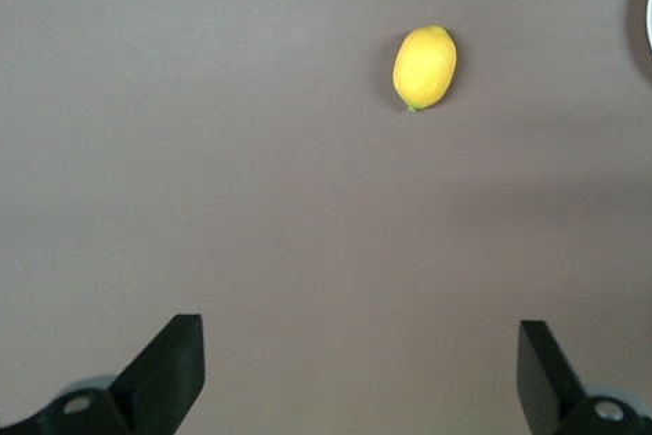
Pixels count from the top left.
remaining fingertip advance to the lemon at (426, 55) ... 0.385 metres
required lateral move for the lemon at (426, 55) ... right
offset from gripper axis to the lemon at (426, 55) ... right: 0.040 metres / up: 0.117 metres
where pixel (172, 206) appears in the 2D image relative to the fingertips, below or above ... above
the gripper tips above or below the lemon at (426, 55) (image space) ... below
